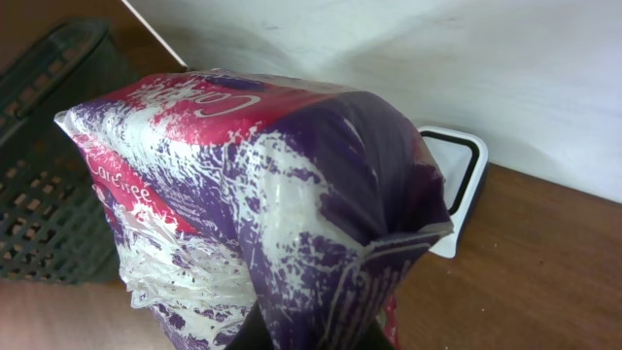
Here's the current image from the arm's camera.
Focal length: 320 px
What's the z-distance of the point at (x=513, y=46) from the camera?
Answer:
About 26 centimetres
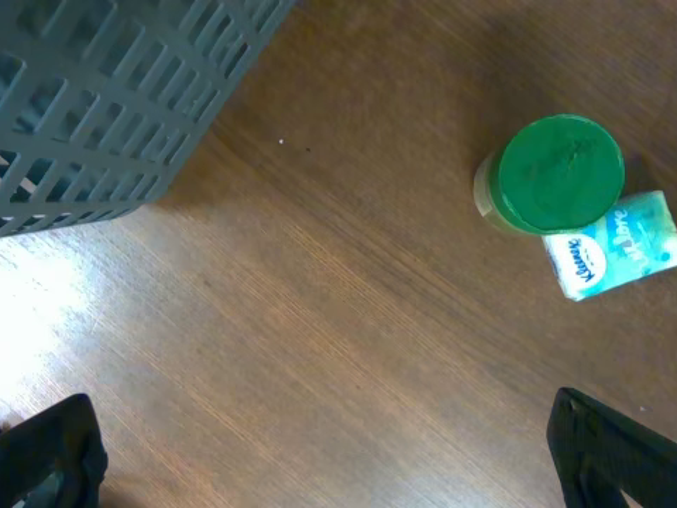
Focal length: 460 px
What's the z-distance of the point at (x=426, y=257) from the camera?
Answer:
About 35 centimetres
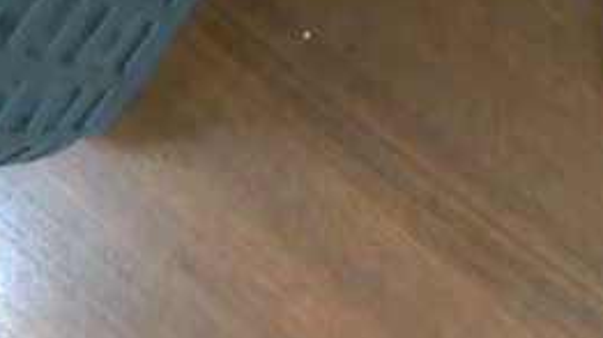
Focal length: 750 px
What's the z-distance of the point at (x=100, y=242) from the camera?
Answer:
About 39 centimetres
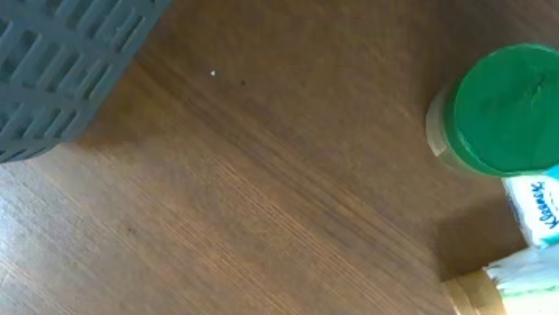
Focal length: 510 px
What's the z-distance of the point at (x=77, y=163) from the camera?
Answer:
About 37 centimetres
